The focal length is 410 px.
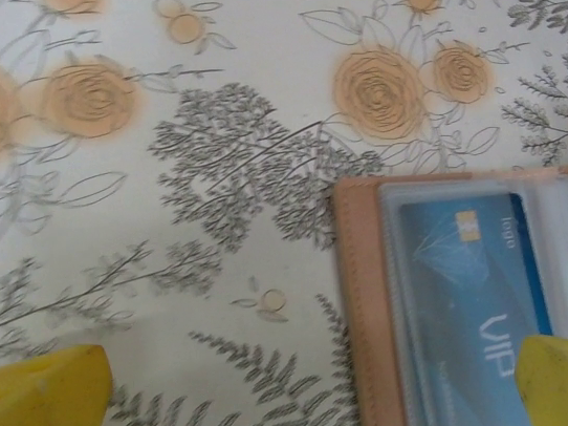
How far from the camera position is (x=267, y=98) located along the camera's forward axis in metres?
0.152

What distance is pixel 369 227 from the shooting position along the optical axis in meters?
0.143

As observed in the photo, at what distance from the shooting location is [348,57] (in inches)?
6.39

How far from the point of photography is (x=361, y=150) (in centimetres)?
15.5

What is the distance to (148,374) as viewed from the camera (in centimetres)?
12.6

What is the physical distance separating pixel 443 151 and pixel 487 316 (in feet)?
0.217

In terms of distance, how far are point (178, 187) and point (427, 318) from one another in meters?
0.095

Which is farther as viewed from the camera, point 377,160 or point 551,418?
point 377,160

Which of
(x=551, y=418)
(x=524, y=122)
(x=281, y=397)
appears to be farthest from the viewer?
(x=524, y=122)

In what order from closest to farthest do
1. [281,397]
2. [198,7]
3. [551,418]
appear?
1. [551,418]
2. [281,397]
3. [198,7]

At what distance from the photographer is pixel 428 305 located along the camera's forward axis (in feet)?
0.455

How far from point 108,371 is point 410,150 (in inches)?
5.00

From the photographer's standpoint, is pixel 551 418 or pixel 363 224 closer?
pixel 551 418

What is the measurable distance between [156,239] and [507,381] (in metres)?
0.129

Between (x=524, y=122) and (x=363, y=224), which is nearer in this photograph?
(x=363, y=224)

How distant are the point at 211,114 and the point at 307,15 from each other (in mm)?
59

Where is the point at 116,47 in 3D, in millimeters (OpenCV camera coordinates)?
(-58, -57, 143)

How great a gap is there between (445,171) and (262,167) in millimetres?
75

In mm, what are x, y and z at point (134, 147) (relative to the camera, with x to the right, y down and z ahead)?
(-50, -22, 138)

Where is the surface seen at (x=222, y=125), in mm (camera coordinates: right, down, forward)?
(-22, -31, 146)

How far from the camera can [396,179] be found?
153mm

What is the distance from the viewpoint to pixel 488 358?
0.454ft

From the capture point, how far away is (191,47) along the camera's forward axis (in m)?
0.149
